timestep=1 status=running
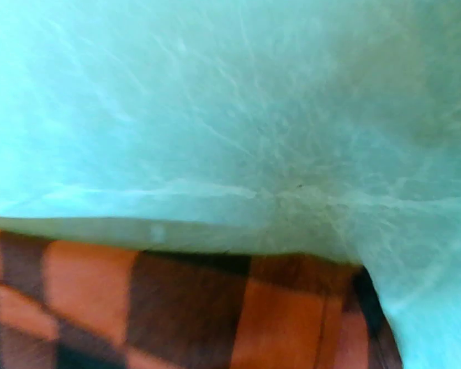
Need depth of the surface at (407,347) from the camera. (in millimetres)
116
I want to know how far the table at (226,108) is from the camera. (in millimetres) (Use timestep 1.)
130
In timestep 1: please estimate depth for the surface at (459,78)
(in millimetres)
115
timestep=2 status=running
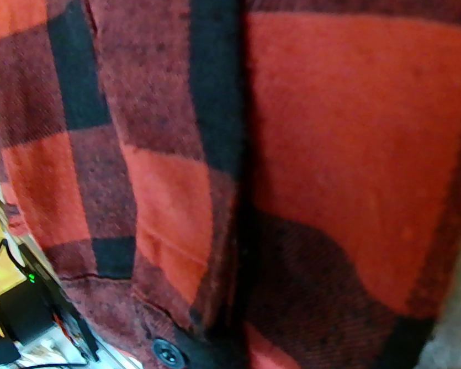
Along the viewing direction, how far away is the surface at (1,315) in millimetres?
310
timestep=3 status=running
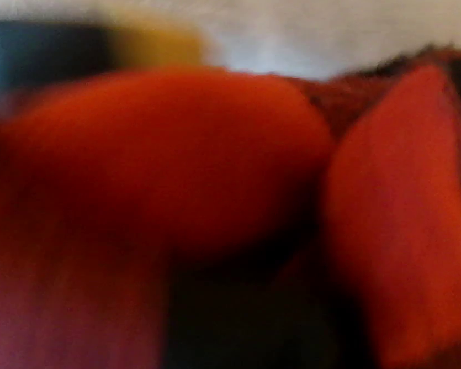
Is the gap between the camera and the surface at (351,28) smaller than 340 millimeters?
Yes.
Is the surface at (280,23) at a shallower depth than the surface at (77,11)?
Yes.
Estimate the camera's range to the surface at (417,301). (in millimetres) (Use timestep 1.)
116
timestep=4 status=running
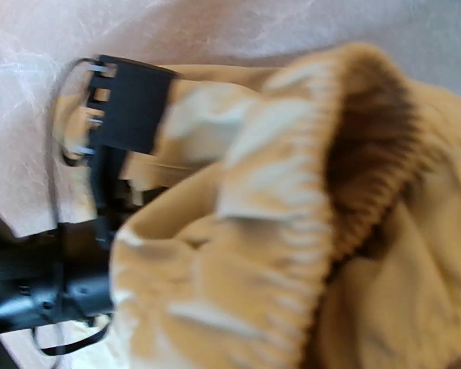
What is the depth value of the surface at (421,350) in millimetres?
48
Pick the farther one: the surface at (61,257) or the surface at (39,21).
surface at (39,21)
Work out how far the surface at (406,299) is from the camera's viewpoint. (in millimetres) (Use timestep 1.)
117
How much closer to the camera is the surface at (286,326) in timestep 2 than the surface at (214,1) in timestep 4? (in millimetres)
178
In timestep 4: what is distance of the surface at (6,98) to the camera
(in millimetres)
404
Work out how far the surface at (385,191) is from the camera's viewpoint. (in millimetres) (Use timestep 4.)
65
